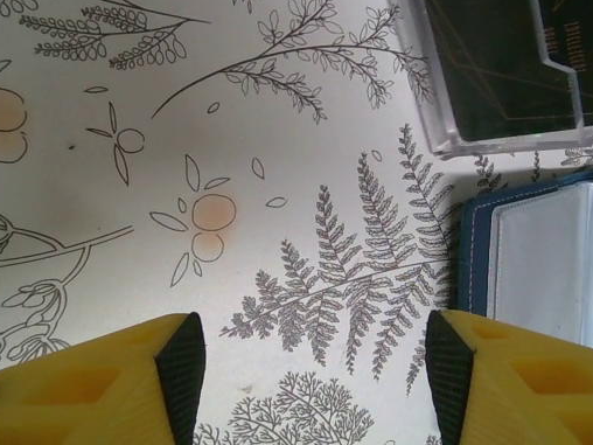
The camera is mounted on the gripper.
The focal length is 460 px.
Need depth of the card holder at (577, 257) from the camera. 200 mm.
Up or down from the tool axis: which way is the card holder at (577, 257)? Down.
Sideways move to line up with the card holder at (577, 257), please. Right by 118 mm.
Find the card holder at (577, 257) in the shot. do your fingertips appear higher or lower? Lower.
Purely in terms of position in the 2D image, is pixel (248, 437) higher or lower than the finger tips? Lower.
